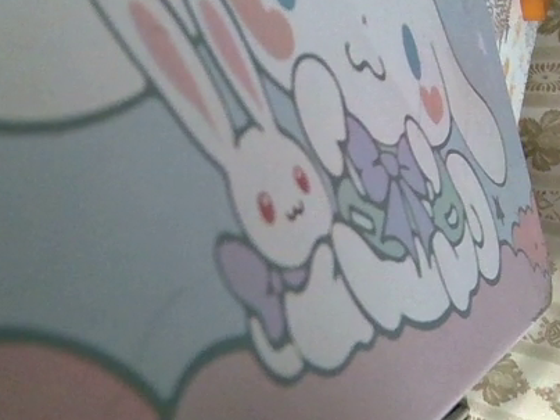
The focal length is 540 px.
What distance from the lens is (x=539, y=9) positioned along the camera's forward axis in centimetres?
53.2

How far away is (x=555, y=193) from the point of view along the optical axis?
0.64 metres

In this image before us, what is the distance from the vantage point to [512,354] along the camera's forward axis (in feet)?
2.13

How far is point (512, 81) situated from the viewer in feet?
1.82
